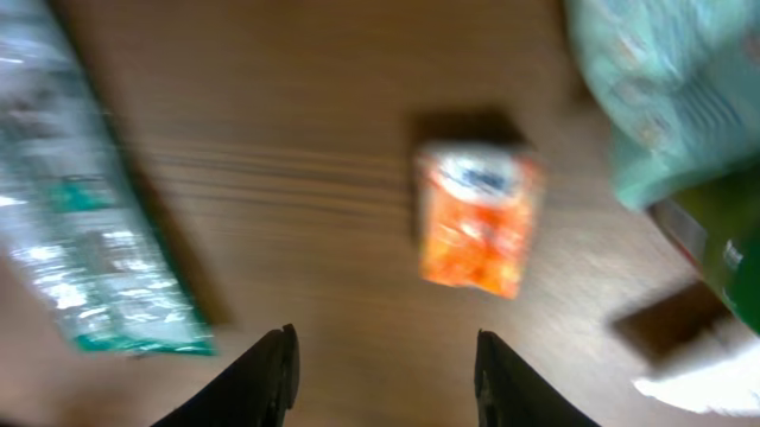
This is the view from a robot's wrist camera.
Prompt: Would you be wrong to say the long green packet at pixel (80, 236) is in neither the centre nor the left of the picture?
Response: yes

Prompt: Moving rightward in the image from the long green packet at pixel (80, 236), is the gripper heading toward or away from the orange-and-white crinkly plastic packet at pixel (481, 179)?
Response: toward

Prompt: Camera's-eye view: which sideways move, right or left, would carry the gripper clear of the orange-and-white crinkly plastic packet at pixel (481, 179)?
Response: left

